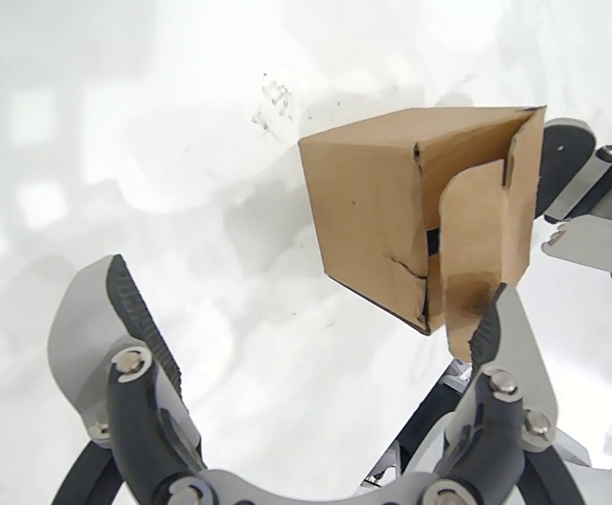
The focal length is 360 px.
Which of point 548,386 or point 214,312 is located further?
point 214,312

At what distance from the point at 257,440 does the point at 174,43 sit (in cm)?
22.7

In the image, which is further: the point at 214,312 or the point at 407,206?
the point at 214,312

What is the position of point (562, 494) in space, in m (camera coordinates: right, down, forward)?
(0.056, 0.052, 0.068)

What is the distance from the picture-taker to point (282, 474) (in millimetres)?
252

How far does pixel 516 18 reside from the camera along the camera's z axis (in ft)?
0.786

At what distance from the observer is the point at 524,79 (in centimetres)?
26.3

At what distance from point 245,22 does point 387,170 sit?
8.9cm

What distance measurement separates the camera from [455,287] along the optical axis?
12.5 centimetres

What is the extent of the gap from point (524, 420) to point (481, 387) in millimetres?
11

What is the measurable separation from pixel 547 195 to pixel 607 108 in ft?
0.870

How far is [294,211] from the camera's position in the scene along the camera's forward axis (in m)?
0.194

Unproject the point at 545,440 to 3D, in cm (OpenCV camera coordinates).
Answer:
(5.5, 4.3, 7.5)

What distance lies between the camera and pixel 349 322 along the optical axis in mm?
241

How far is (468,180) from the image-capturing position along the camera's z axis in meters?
0.110

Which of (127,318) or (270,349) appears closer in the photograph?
(127,318)

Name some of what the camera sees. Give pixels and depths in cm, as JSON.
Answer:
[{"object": "white table", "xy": [76, 95], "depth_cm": 12.9}, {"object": "brown cardboard carton", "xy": [365, 223], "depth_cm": 15.9}]

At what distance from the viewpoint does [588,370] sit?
3.150m
